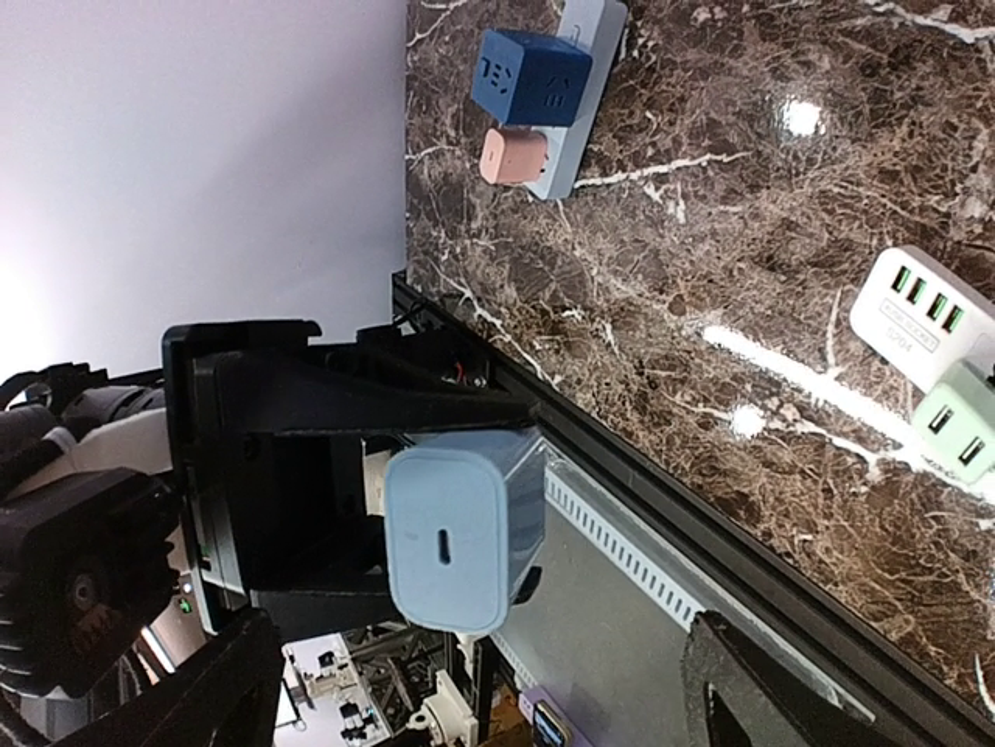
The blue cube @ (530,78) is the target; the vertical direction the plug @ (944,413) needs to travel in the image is up.
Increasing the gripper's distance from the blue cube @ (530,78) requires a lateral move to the left.
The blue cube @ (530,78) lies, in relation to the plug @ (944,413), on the left side of it in the image.
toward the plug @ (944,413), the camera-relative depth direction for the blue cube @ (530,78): closer
